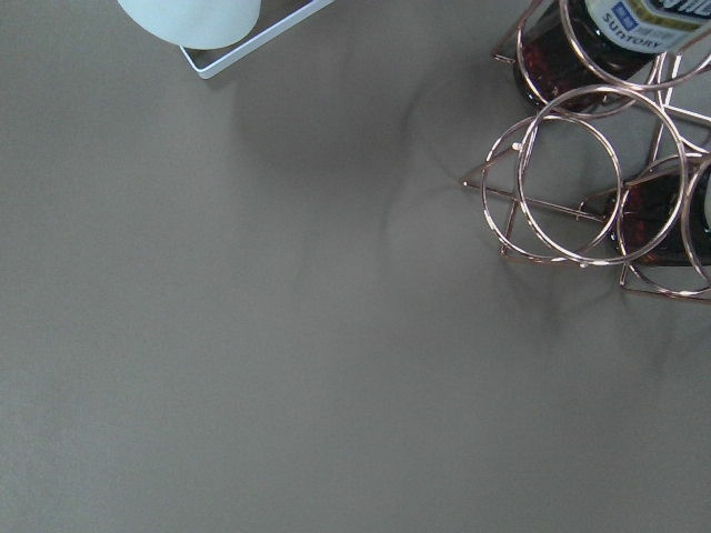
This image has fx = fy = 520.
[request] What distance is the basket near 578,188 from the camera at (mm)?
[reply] 372 millimeters.
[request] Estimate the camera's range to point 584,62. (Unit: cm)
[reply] 29.2 centimeters.
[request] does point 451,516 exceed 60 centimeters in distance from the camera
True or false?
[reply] False.
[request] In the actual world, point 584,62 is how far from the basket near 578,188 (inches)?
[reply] 4.1 inches.
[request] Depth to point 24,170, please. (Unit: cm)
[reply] 34.9 centimeters.
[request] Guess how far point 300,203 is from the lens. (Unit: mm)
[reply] 361 millimeters.
